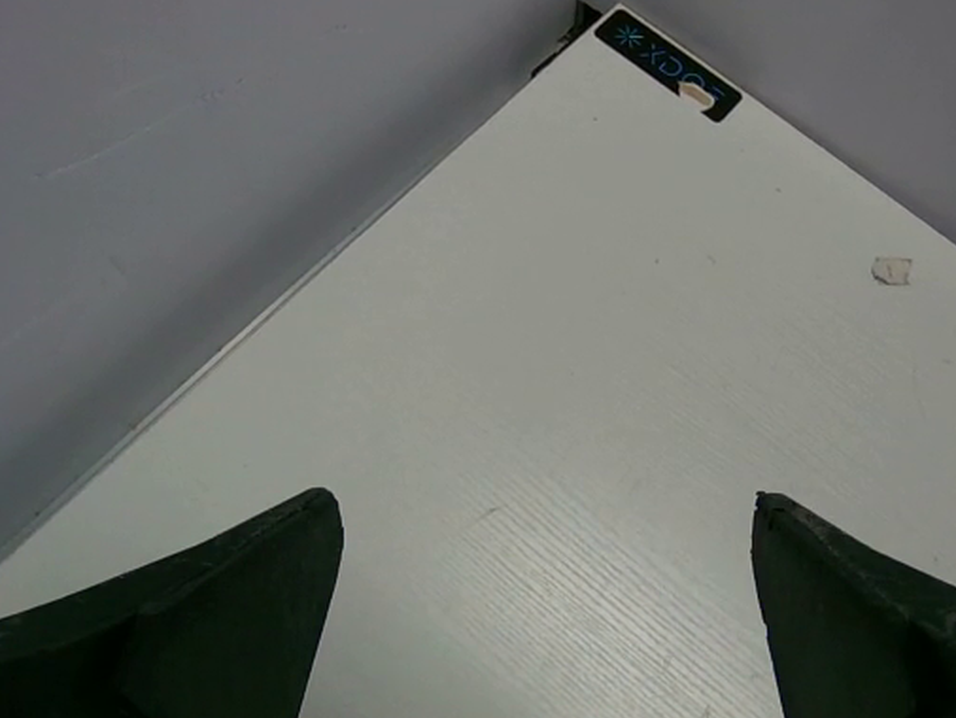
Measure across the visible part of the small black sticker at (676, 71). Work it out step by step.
Actual size ~ 10.8 cm
Edge pixels: (606, 21), (729, 109)
Size in pixels = sqrt((729 - 606)**2 + (109 - 21)**2) = 151 px
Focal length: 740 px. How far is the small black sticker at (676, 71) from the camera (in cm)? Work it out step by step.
Distance = focal length * actual size / size in pixels = 740 * 10.8 / 151 = 52.9 cm
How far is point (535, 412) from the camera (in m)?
0.423
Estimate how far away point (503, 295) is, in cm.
44.4
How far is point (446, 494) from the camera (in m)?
0.401
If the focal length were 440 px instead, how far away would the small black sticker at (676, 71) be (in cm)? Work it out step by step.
Distance = focal length * actual size / size in pixels = 440 * 10.8 / 151 = 31.5 cm
